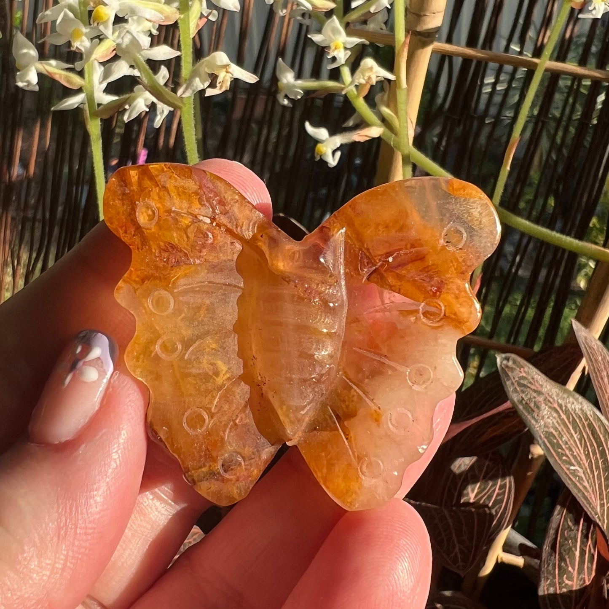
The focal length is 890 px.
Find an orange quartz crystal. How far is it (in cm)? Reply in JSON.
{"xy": [296, 324], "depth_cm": 11.4}
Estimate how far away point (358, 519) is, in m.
0.121
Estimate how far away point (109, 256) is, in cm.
12.3
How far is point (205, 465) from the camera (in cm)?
11.9
